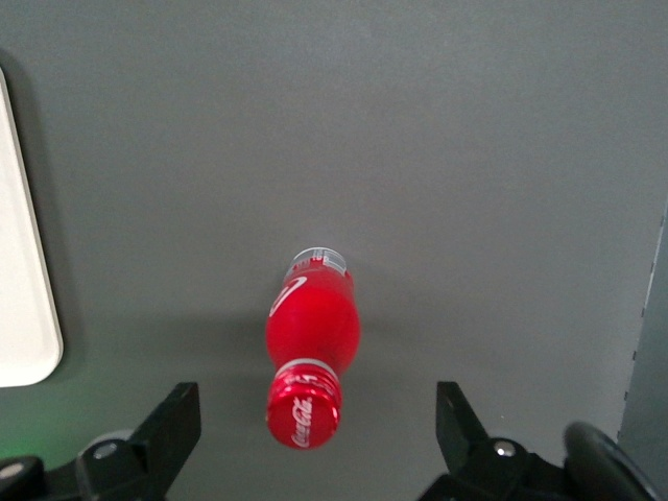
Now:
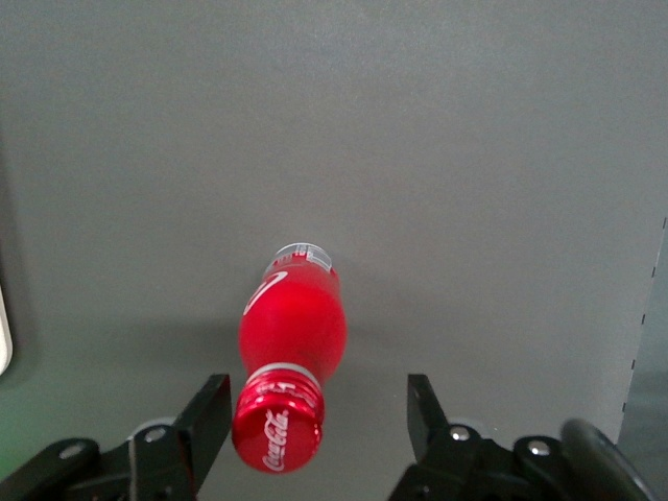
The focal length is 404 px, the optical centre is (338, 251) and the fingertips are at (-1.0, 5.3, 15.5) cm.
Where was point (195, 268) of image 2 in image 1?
[222, 272]
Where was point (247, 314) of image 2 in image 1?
[273, 316]
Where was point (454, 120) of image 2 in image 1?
[457, 130]
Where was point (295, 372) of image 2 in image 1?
[316, 366]
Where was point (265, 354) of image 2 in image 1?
[290, 351]
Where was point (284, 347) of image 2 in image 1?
[306, 344]
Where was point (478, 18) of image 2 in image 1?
[479, 34]
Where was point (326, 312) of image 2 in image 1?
[341, 313]
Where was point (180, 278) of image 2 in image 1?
[209, 281]
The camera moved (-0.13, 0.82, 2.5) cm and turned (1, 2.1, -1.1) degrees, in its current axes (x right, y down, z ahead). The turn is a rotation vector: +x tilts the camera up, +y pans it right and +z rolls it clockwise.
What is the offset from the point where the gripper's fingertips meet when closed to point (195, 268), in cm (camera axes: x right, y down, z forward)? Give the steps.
In image 1: (222, 272)
Lens distortion: small
Without the rotation = (222, 272) rotated by (-1, -2.1, 1.1) degrees = (205, 277)
Shift in x = 205 - 195 = 10 px
Pixels from centre = 205 - 338 = -133 px
Depth = (focal length * move right - pixels from centre * move ahead) / shift = (404 * (-0.13) - (-133) * 2.5) / 10 = (-52.52 - (-332.5)) / 10 = 279.98 / 10 = 28.0 cm
Right of the camera = (x - centre x) * depth / focal length = (195 - 338) * 28.0 / 404 = -9.9 cm
Down from the camera = (y - centre y) * depth / focal length = (268 - 251) * 28.0 / 404 = 1.2 cm
From the fingertips = (right, down, depth) - fingertips = (-9.9, 1.2, 28.0) - (-1.0, 5.3, 15.5) = (-8.9, -4.1, 12.5) cm
If I closed now, would that point be between the fingertips? no
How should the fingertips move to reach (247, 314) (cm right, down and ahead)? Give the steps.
In image 1: (273, 316)
Lens distortion: small
Without the rotation = (273, 316) rotated by (-1, -2.1, 1.1) degrees = (256, 322)
Shift in x = 256 - 247 = 9 px, too small to triangulate
Depth by eye ≈ 17.9 cm
Right of the camera = (x - centre x) * depth / focal length = (247 - 338) * 17.9 / 404 = -4.0 cm
Down from the camera = (y - centre y) * depth / focal length = (314 - 251) * 17.9 / 404 = 2.8 cm
From the fingertips = (right, down, depth) - fingertips = (-4.0, 2.8, 17.9) - (-1.0, 5.3, 15.5) = (-3.0, -2.5, 2.4) cm
If I closed now, would that point be between the fingertips? no
